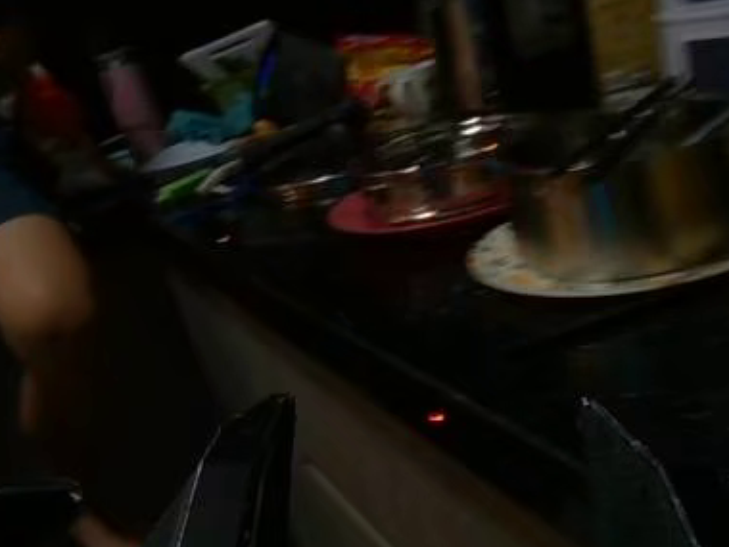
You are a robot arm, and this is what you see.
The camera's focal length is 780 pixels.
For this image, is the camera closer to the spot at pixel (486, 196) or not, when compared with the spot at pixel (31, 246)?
yes

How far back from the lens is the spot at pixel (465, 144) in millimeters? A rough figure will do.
620

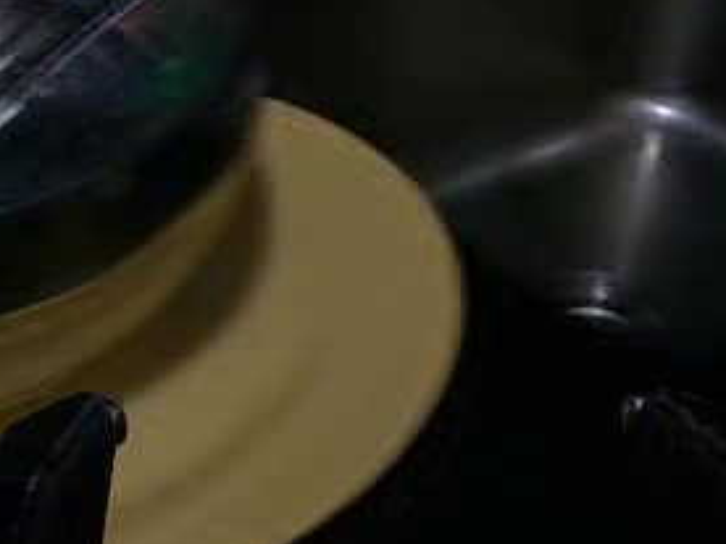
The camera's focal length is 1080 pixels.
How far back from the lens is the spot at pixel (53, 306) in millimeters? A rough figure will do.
194

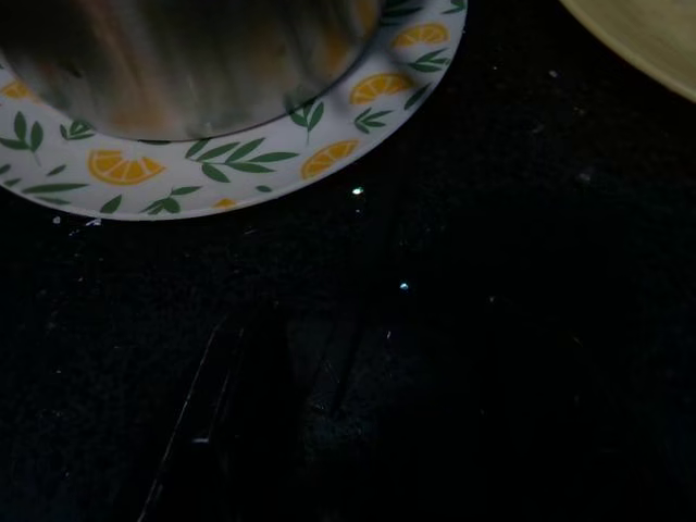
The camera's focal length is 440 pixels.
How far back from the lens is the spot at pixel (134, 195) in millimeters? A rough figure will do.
134

